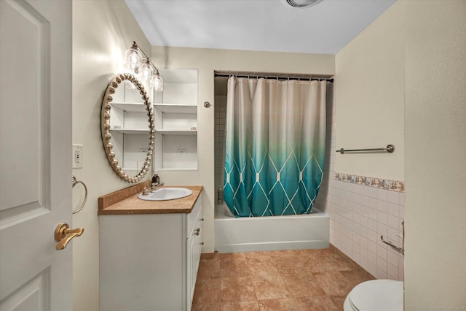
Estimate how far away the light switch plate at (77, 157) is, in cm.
99.1
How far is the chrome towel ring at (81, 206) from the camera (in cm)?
96.7
